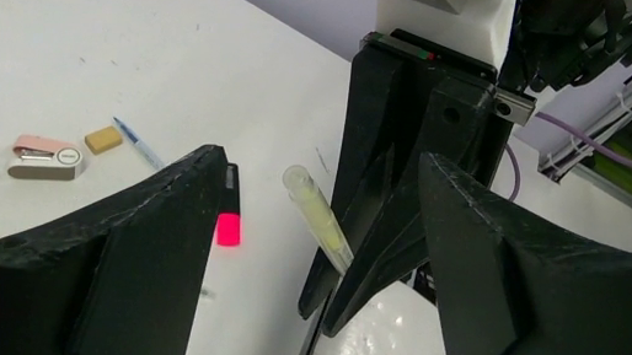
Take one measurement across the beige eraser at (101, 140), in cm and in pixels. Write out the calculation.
Physical size: about 3.5 cm
Opposite edges: (88, 146), (119, 133)
Size in the image = sqrt((119 - 88)^2 + (146 - 133)^2) = 34 px
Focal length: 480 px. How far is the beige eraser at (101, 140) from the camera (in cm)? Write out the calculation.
Depth = focal length * physical size / size in the image = 480 * 3.5 / 34 = 49.4 cm
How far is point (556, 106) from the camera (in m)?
0.818
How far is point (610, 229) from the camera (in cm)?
83.7
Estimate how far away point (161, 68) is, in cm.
65.2
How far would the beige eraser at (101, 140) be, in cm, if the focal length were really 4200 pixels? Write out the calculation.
Depth = focal length * physical size / size in the image = 4200 * 3.5 / 34 = 432.4 cm
